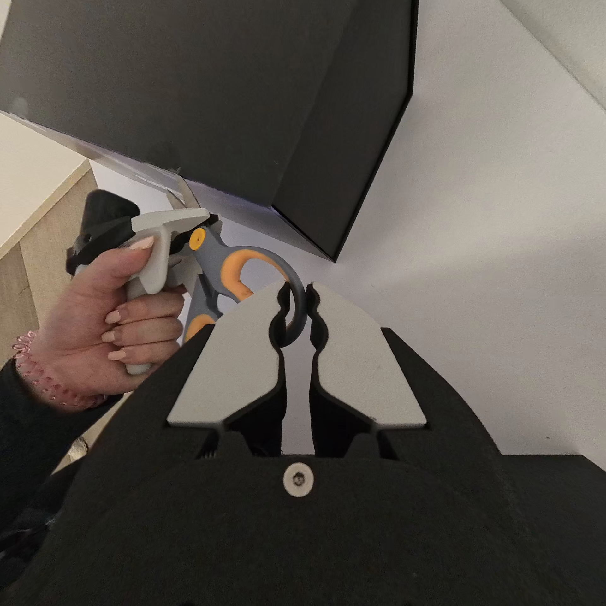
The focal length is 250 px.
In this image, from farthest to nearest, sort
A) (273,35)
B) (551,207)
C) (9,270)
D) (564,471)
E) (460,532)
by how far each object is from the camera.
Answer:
1. (9,270)
2. (551,207)
3. (564,471)
4. (273,35)
5. (460,532)

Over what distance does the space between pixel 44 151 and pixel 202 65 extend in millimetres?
2167

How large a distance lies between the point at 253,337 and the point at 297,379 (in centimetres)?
33.8

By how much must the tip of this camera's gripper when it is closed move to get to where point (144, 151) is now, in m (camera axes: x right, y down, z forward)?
(-0.152, -0.137, 0.105)

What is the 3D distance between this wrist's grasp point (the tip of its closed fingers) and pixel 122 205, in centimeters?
24.8

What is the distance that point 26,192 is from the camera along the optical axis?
1.754 m

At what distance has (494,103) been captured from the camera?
33.3 cm

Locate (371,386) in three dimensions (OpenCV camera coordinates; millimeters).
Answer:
(19, 24, 72)

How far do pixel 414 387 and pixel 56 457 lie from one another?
305mm

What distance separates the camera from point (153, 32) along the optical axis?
0.251 meters

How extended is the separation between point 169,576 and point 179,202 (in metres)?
0.326

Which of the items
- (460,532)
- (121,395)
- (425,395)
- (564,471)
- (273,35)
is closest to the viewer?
(460,532)

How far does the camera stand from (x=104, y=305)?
199mm

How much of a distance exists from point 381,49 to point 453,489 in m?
0.342

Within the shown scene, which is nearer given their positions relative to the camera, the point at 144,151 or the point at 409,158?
the point at 144,151

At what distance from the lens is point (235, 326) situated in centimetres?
9.4

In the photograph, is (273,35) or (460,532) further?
(273,35)

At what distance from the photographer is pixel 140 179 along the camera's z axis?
45.8 centimetres

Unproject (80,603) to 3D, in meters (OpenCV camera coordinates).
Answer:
(-0.031, 0.042, 0.035)

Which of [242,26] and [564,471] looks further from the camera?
[564,471]

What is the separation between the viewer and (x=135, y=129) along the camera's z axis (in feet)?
0.834

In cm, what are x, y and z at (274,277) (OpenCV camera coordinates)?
(-4.9, -4.4, 43.3)

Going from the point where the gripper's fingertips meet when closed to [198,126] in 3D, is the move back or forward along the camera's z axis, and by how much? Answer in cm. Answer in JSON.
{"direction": "forward", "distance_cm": 8.2}

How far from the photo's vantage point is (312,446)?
39.2 centimetres

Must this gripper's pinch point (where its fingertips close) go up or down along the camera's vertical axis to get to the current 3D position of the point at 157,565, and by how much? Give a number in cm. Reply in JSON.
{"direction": "down", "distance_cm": 5.0}

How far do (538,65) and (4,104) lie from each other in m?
0.705

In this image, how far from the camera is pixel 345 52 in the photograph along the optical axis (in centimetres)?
19.5
